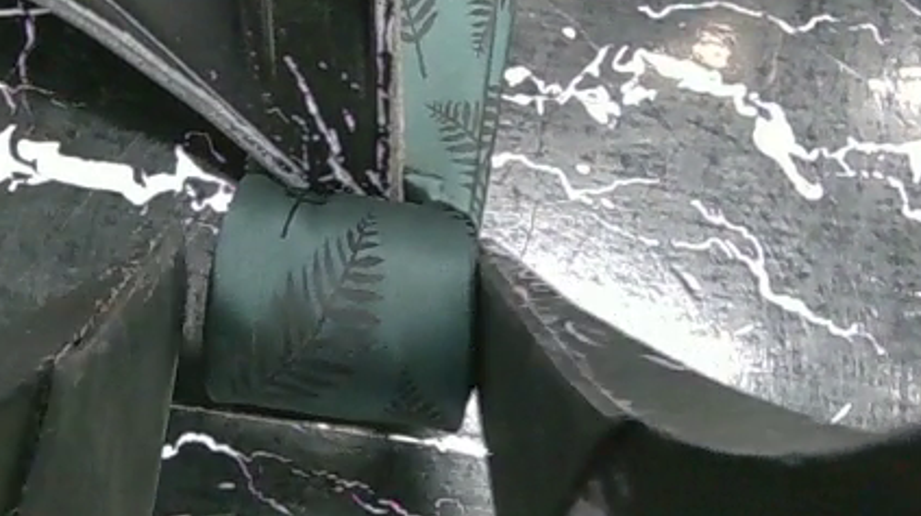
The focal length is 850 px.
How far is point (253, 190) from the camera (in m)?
0.148
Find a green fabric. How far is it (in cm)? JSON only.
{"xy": [342, 295], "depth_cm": 13.5}
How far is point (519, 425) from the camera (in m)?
0.111
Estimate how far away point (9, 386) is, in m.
0.079
